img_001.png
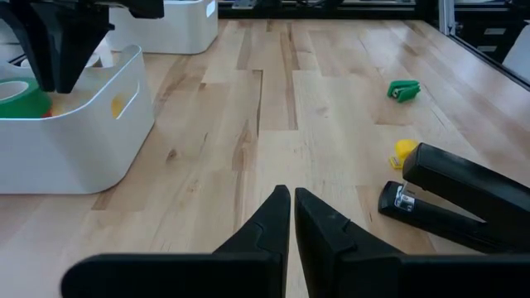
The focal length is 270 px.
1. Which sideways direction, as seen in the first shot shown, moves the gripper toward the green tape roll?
left
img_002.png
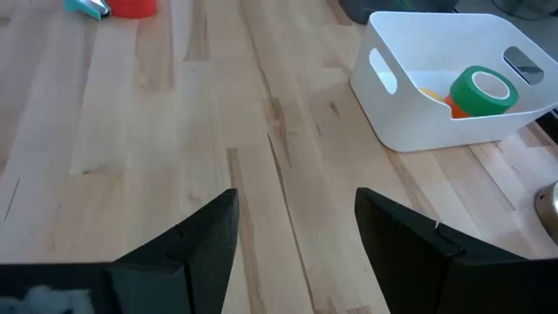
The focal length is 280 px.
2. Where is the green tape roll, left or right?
right
